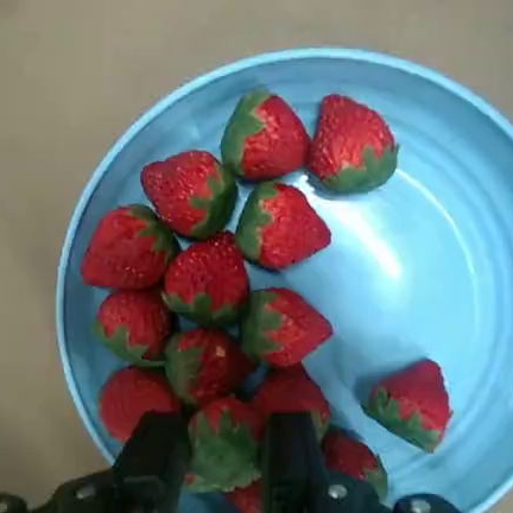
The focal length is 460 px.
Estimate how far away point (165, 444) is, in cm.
12.0
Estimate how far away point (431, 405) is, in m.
0.169
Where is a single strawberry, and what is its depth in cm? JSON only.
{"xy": [411, 405], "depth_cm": 16.9}
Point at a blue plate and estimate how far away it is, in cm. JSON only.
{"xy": [468, 273], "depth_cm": 18.5}
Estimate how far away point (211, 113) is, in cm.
17.4
